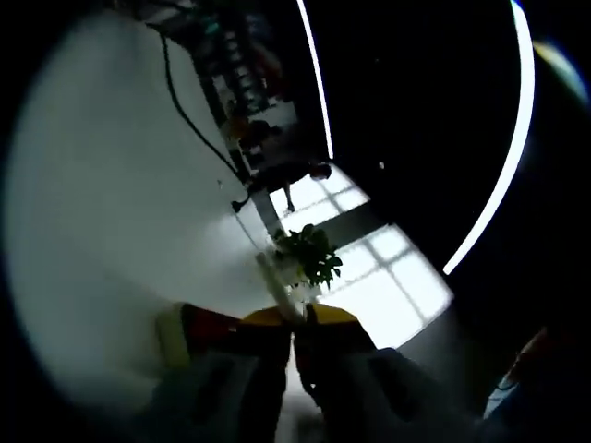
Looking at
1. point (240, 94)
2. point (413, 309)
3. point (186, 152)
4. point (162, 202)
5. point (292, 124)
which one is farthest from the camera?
point (292, 124)

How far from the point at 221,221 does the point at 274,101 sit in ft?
16.66

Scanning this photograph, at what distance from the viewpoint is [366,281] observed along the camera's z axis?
2.58 m

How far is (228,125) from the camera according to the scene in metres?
2.52

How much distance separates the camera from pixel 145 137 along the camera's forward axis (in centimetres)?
13.7

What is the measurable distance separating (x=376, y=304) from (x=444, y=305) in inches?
42.86

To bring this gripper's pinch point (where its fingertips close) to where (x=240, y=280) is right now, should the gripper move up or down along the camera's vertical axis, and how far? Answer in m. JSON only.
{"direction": "down", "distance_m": 0.054}

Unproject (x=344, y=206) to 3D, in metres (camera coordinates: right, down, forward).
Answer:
(0.839, -0.232, 3.653)

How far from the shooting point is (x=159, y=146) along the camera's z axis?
167 mm

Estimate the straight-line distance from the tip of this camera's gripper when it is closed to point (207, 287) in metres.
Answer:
0.11

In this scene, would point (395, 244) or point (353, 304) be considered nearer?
point (353, 304)

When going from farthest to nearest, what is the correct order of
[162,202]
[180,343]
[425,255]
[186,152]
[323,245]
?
[425,255] > [323,245] > [186,152] > [162,202] > [180,343]

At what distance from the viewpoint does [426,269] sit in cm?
244.2

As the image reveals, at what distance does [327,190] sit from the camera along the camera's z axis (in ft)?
13.32

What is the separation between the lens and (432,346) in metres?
1.69

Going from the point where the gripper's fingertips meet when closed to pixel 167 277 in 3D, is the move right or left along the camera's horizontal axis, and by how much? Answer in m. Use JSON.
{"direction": "left", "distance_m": 0.099}

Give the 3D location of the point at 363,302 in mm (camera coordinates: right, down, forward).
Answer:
(853, 1156, 2383)

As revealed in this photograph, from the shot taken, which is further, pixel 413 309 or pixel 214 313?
pixel 413 309

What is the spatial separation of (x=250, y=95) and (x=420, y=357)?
6056 mm

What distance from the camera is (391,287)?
2423 millimetres

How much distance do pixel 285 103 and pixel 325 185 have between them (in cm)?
254.0

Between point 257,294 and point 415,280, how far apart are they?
9.165 feet

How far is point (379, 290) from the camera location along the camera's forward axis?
8.001ft

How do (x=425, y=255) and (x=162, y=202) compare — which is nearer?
(x=162, y=202)

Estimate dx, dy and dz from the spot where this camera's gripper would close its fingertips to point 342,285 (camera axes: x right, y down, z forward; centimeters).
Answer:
(58.9, 91.9, 249.5)

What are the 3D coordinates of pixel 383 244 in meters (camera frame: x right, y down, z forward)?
(1.339, 0.420, 2.922)

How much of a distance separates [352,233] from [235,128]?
8.392 ft
